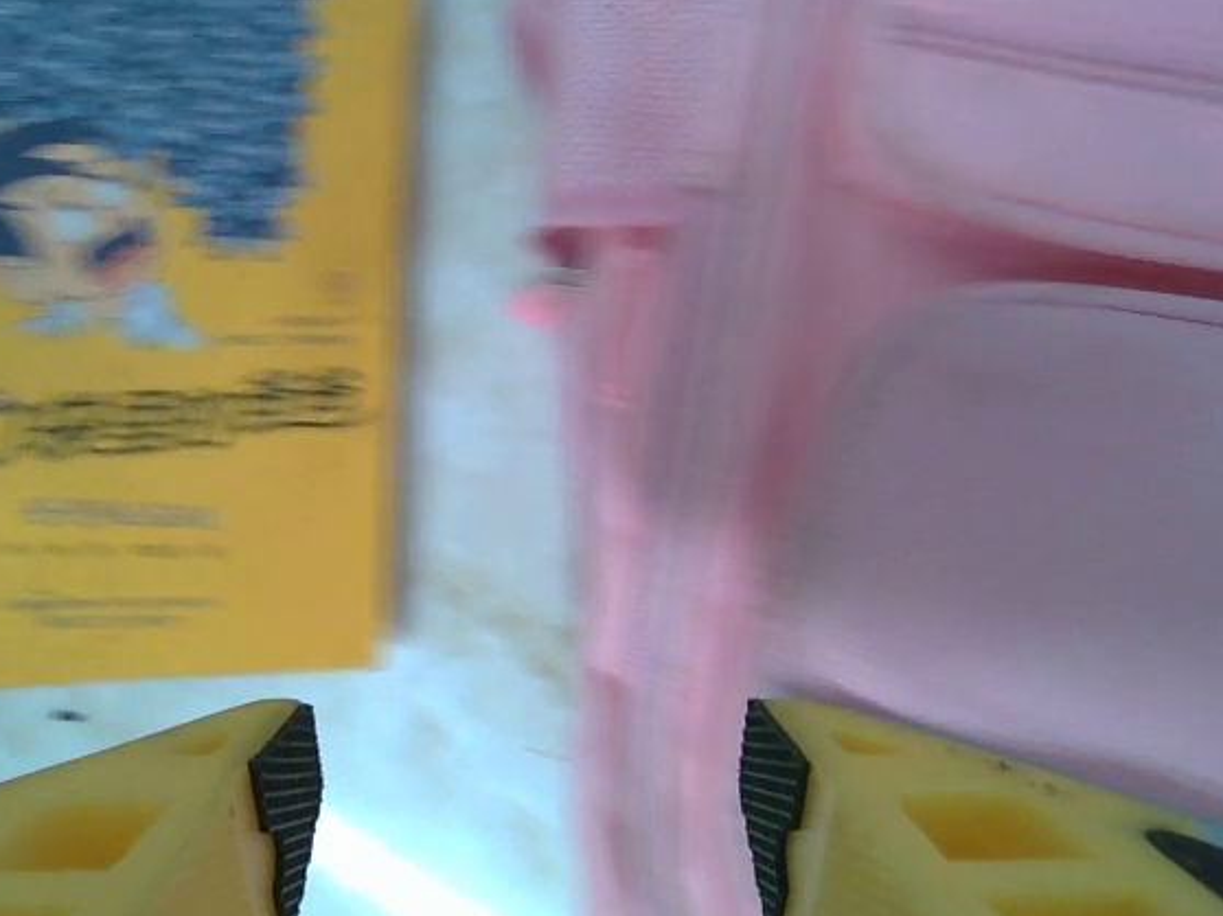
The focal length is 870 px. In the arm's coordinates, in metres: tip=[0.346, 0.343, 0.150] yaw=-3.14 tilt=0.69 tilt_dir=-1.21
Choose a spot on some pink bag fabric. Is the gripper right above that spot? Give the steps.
Pink bag fabric: at (899, 494)
Spot straight below the gripper: (643, 670)
Error right in the image ≈ 0.049 m
Error up in the image ≈ 0.032 m
Image right, in the arm's axes = (cos(yaw), sin(yaw)) = (cos(-3.14), sin(-3.14)) = (-1.000, -0.002)
Image up, in the arm's axes = (-sin(yaw), cos(yaw)) = (0.002, -1.000)
Move = error right * image right + error up * image up = 0.049 * (-1.000, -0.002) + 0.032 * (0.002, -1.000) = (-0.049, -0.032) m
Goal = tip + move = (0.346, 0.343) + (-0.049, -0.032) = (0.297, 0.311) m
Distance to move = sqrt((-0.049)^2 + (-0.032)^2) = 0.059 m
Lined up (within 0.02 m)? 0.059 >= 0.02, so no
